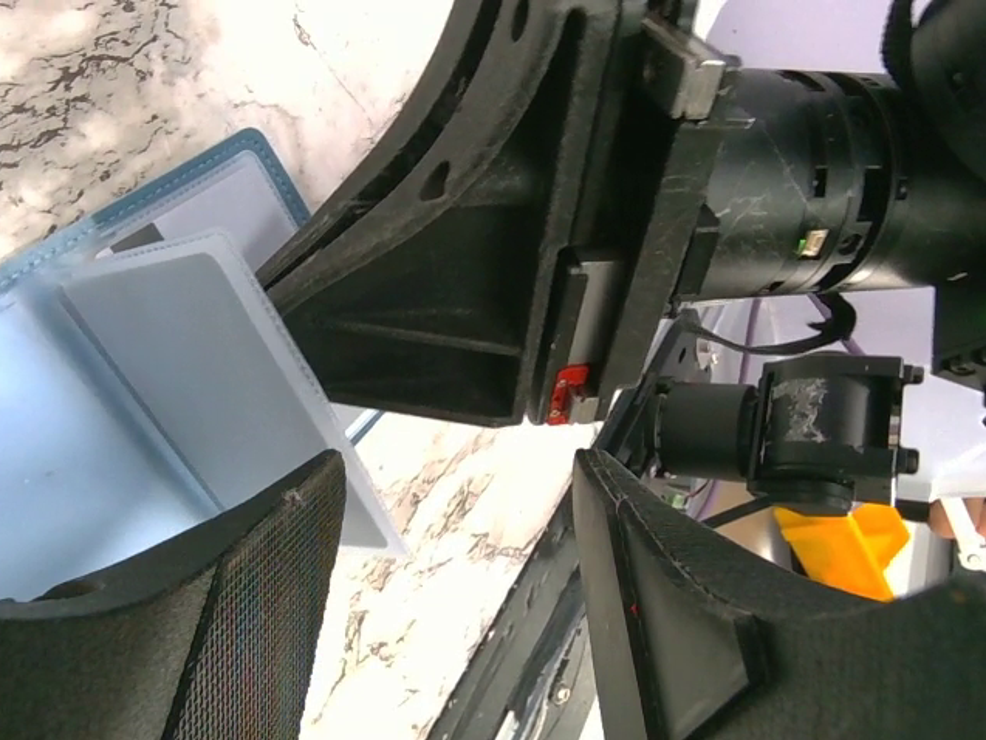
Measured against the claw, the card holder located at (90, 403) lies left.
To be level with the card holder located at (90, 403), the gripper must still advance 1.8 cm.
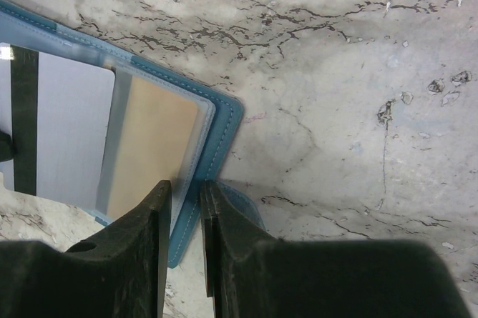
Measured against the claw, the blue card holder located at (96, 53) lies left.
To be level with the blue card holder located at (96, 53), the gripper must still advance 5.2 cm.
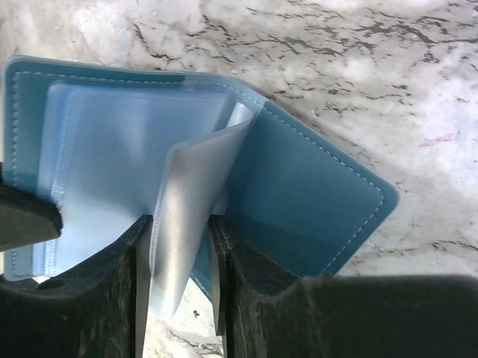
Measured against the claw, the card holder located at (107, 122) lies left.
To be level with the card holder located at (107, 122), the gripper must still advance 1.2 cm.
